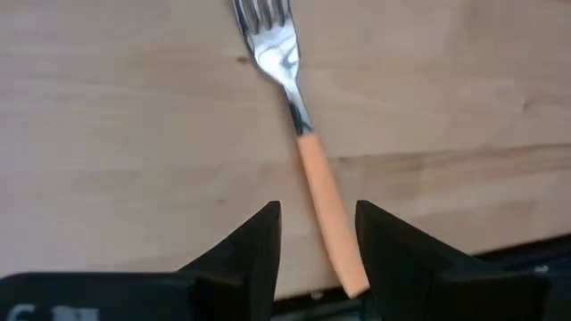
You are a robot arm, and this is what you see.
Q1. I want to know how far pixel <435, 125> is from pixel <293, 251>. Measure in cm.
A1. 12 cm

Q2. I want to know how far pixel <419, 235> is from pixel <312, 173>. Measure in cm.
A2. 9 cm

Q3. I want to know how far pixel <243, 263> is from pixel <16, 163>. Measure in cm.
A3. 12 cm

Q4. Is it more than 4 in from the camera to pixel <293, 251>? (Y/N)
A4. Y

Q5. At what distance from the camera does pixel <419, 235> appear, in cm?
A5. 7 cm

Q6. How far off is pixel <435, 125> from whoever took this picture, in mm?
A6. 184 mm

